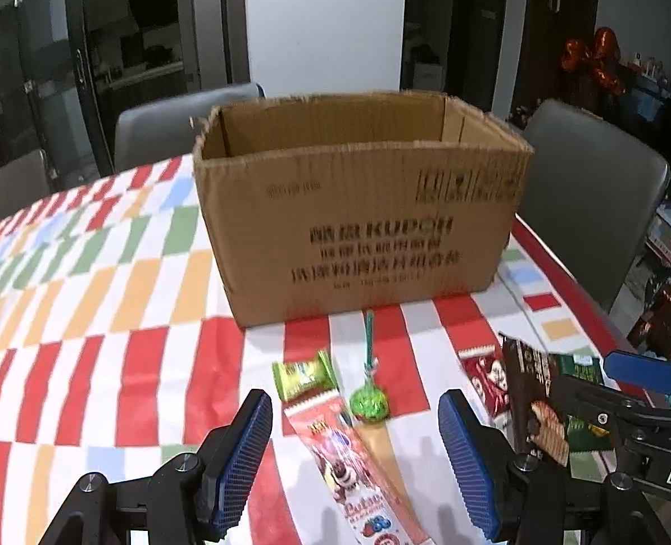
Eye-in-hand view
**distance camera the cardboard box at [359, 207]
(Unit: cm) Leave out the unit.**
21.7

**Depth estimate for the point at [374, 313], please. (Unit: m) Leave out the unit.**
0.290

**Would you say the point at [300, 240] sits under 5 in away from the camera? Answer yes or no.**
No

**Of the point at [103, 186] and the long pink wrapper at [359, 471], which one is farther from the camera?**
point at [103, 186]

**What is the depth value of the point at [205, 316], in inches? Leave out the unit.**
11.5

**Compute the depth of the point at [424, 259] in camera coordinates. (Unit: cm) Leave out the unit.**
26.0

